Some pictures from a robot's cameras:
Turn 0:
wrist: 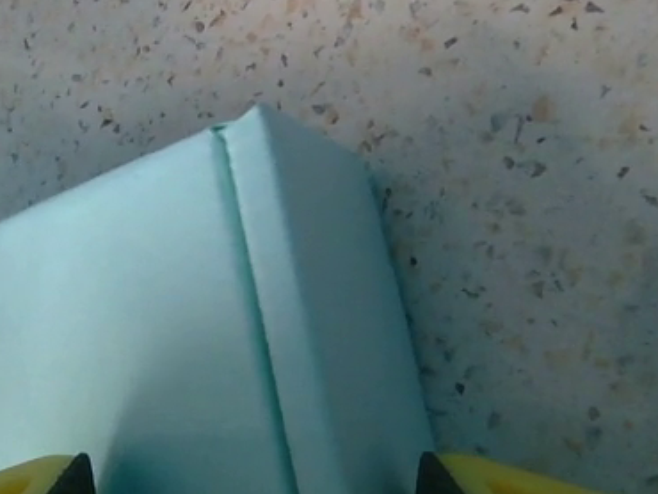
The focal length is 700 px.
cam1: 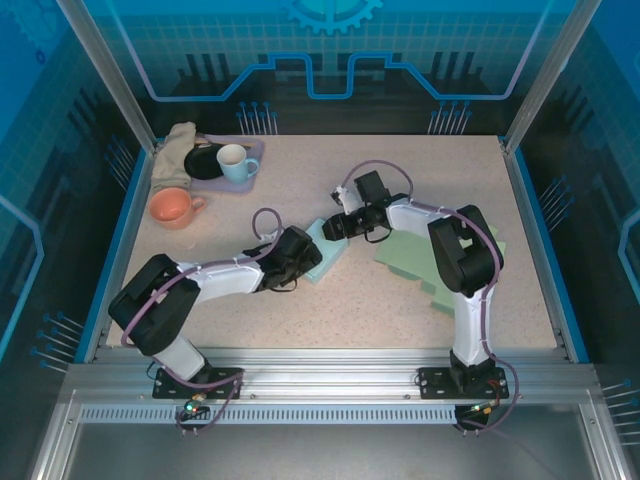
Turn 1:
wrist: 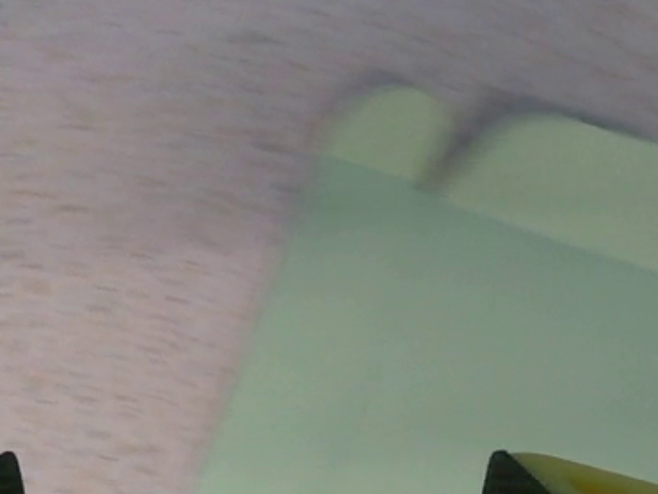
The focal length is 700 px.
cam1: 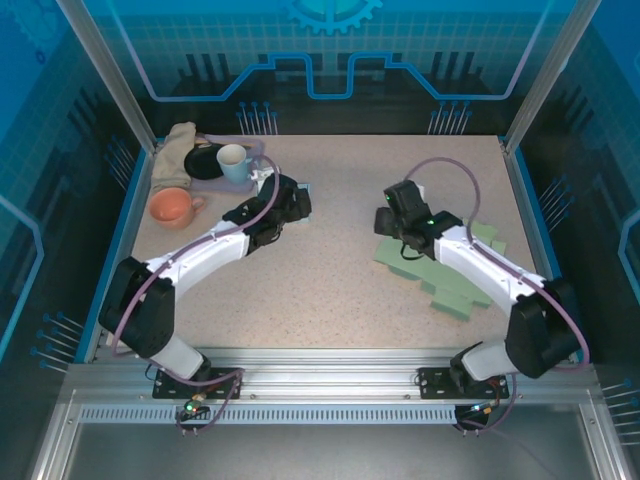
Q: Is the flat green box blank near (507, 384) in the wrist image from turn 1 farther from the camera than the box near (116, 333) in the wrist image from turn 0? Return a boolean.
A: True
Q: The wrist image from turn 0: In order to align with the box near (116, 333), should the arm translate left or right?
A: left
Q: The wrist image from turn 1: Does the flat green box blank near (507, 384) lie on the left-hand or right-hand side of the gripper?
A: right
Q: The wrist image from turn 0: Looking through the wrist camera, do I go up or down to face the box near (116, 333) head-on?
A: up
